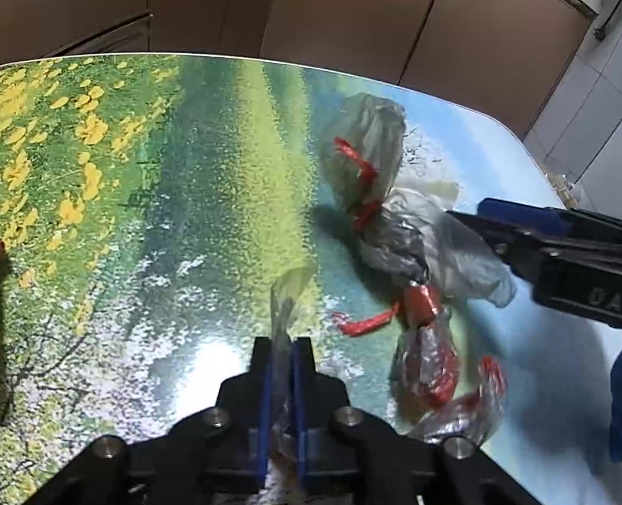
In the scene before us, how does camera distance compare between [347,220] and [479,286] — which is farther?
[347,220]

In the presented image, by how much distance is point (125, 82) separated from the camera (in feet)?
0.715

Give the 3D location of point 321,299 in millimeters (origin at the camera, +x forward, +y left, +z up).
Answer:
(151, -5, -20)

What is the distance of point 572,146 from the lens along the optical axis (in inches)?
30.46

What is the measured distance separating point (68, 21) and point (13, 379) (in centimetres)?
41.5

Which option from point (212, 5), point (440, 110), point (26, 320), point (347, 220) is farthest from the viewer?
point (212, 5)

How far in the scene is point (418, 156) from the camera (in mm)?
245

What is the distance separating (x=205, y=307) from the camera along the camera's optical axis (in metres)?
0.134

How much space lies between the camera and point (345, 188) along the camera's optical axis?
153mm

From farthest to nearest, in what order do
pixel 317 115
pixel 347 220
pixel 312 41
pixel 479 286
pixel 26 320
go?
pixel 312 41 → pixel 317 115 → pixel 347 220 → pixel 479 286 → pixel 26 320

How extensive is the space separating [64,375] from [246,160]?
14.4 cm

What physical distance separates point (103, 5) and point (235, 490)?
520 mm

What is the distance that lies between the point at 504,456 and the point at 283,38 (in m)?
1.141

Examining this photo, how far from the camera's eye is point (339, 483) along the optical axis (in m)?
0.066

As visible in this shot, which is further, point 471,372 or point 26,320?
point 471,372

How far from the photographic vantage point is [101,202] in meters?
0.150

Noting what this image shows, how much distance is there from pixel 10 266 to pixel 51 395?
6.5 centimetres

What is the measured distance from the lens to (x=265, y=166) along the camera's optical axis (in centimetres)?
19.4

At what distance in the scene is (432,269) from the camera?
14.9 cm

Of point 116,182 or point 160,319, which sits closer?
point 160,319

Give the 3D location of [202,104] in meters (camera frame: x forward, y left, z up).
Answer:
(0.218, 0.072, 0.100)

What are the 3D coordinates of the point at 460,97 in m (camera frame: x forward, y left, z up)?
(0.953, -0.468, 0.473)

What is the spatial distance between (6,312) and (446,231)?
19.2 centimetres
